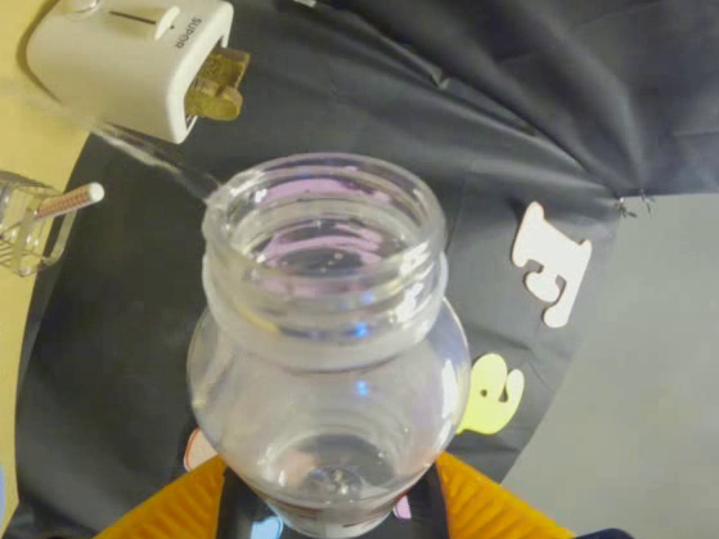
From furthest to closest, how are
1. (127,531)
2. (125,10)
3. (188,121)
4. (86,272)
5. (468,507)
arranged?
(86,272)
(188,121)
(125,10)
(468,507)
(127,531)

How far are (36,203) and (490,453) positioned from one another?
1168 millimetres

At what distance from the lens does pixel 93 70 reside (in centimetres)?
26.4

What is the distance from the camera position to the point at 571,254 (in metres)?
1.076

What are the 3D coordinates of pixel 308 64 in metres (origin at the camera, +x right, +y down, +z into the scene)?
(-0.102, -0.500, 0.795)

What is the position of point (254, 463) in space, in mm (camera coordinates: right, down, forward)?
(-23, 49, 81)

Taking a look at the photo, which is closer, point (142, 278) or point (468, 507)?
point (468, 507)

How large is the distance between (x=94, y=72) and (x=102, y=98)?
0.148ft

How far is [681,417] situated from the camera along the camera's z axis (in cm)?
98.5

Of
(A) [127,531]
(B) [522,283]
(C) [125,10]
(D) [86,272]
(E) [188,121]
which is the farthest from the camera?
(B) [522,283]

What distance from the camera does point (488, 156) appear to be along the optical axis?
956 millimetres

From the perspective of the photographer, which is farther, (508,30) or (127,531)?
(508,30)

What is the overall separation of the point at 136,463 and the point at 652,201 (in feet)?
5.179

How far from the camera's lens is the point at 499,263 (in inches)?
38.69

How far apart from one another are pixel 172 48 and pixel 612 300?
126.4 centimetres

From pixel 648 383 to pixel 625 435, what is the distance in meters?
0.204

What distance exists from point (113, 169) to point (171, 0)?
0.505 metres

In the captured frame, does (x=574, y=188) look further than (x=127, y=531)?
Yes

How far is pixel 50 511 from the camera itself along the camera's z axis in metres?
0.590

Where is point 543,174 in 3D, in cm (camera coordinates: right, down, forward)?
(49.0, -29.2, 102.3)

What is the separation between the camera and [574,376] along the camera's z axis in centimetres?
109.5

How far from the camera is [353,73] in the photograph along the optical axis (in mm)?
828

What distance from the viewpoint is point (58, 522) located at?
1.949ft
